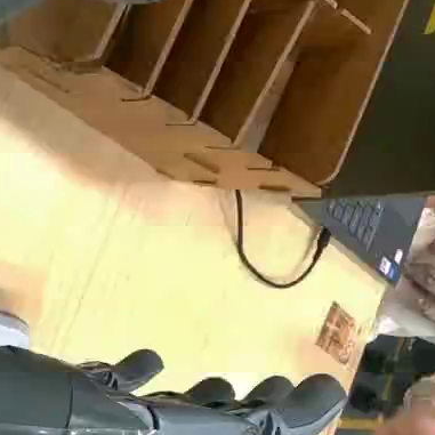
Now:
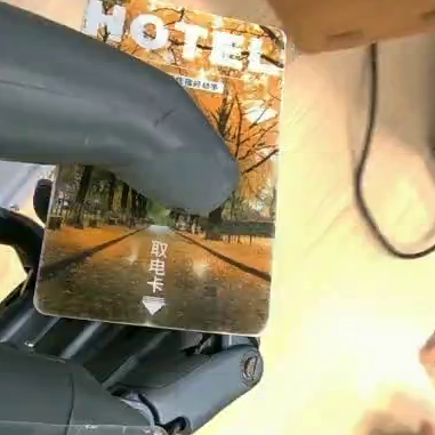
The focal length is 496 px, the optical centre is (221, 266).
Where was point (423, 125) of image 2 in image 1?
hidden
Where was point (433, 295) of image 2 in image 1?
[317, 296]
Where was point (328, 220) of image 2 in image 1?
[221, 292]
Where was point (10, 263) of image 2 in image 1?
out of view
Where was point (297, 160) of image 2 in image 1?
[183, 265]
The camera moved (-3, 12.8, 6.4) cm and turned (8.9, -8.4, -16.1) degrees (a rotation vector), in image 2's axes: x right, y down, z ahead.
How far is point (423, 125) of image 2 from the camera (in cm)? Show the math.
In image 1: hidden, so can't triangulate
Estimated depth ≈ 37.8 cm
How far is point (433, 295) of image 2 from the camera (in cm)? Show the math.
In image 1: (317, 296)
Lens distortion: small
Without the rotation = (317, 296) rotated by (-8.9, 8.4, 16.1) degrees = (374, 415)
Parallax in y = 415 - 295 = 120 px
Pixels from centre = 415 - 266 = 149 px
Depth = (focal length × move down - pixels from centre × move ahead) / parallax = (496 × 12.8 - 149 × 6.4) / 120 = (6348.8 - 953.6) / 120 = 5395.2 / 120 = 45.0 cm
